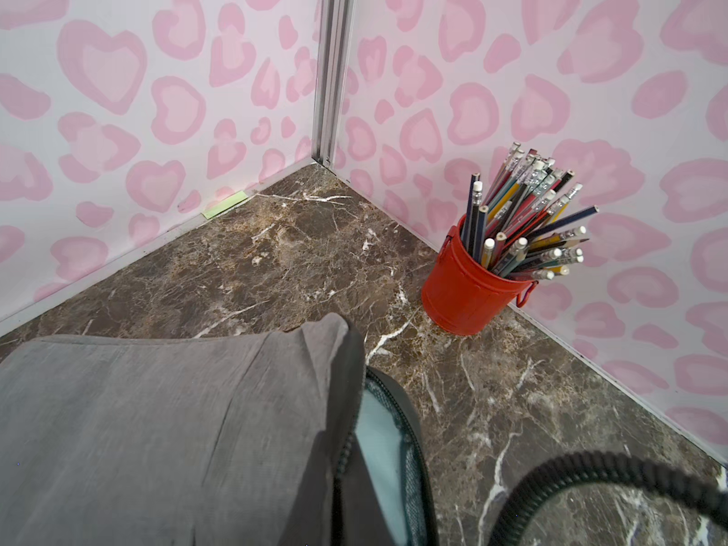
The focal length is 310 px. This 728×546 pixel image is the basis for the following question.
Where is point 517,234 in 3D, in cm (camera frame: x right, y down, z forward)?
(15.0, -3.6, 31.9)

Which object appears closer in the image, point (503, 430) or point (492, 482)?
point (492, 482)

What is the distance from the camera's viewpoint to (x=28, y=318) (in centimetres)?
30.3

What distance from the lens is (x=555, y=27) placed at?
1.072 ft

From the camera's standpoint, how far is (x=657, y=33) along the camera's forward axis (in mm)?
292

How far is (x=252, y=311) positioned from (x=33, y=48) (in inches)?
11.43

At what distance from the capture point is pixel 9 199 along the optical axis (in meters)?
0.264

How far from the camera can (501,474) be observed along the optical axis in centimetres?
32.5

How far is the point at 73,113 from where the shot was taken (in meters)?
0.268

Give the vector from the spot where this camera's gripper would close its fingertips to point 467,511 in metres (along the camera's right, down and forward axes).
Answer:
(0.106, 0.160, 0.205)

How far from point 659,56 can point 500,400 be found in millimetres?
343

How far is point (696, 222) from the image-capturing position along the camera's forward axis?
344mm

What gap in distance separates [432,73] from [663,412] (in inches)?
21.06

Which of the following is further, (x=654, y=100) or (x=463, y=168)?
(x=463, y=168)

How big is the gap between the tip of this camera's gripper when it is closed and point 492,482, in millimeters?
299

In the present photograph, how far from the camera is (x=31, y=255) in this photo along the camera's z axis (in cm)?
30.3

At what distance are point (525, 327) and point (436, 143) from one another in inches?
10.76

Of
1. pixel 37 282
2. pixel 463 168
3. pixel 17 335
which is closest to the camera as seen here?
pixel 17 335

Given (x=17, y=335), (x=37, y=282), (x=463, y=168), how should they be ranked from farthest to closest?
1. (x=463, y=168)
2. (x=37, y=282)
3. (x=17, y=335)

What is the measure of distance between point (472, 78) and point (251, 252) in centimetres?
35.2

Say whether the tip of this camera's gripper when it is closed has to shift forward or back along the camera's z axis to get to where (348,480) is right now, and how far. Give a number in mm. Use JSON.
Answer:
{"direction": "back", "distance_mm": 24}

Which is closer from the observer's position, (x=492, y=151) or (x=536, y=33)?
(x=536, y=33)

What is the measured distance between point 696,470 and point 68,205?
2.449ft

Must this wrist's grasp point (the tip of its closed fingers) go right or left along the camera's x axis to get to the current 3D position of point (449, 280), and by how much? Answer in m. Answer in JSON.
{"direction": "right", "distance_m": 0.104}

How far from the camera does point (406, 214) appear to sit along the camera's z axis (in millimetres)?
566

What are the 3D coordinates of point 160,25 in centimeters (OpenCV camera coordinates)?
(-20.3, -23.2, 28.6)

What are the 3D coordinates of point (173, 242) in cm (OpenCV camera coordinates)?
(-26.0, -3.9, 39.3)
